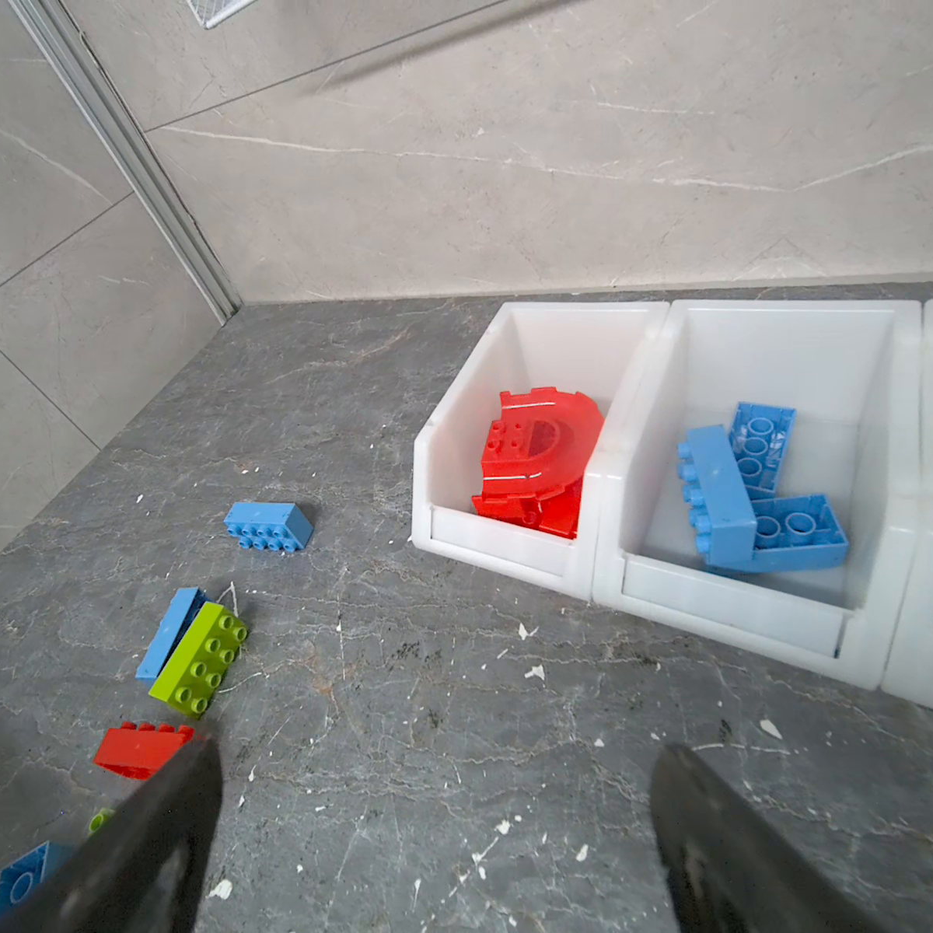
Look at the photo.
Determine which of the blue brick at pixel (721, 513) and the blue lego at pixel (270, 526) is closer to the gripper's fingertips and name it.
the blue brick
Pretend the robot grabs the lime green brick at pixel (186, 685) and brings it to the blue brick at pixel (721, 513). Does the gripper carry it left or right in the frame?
right
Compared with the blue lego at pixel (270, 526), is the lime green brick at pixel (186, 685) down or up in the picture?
down
